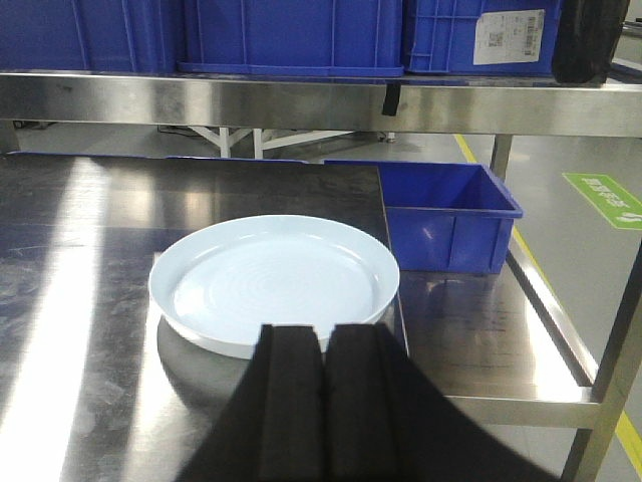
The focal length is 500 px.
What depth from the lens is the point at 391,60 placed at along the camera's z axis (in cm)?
76.1

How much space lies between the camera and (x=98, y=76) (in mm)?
619

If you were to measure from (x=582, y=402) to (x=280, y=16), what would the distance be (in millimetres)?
762

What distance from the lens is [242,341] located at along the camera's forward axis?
297 mm

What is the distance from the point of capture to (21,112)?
643 millimetres

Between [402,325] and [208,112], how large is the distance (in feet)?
1.321

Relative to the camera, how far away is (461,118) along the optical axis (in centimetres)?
61.1

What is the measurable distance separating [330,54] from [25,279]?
535mm

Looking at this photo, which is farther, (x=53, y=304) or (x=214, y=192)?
(x=214, y=192)

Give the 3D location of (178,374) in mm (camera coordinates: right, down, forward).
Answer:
(-86, 90, 300)

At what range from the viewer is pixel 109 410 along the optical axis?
274mm

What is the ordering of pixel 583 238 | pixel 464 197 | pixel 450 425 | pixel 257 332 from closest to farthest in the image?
pixel 450 425, pixel 257 332, pixel 464 197, pixel 583 238

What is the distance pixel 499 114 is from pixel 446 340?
50.2 cm

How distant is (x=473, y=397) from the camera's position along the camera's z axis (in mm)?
809

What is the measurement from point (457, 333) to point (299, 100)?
59.3 centimetres

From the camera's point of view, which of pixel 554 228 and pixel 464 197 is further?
pixel 554 228

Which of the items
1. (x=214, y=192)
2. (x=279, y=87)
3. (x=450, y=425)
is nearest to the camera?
(x=450, y=425)

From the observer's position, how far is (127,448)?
25.2 cm

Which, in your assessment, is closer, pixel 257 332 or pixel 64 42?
pixel 257 332

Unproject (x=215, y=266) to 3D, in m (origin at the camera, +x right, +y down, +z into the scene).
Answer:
(-0.087, 0.036, 0.406)

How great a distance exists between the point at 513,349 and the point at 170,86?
745mm

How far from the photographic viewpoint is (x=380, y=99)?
607 mm

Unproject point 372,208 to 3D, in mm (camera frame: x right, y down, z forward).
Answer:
(54, -15, 523)
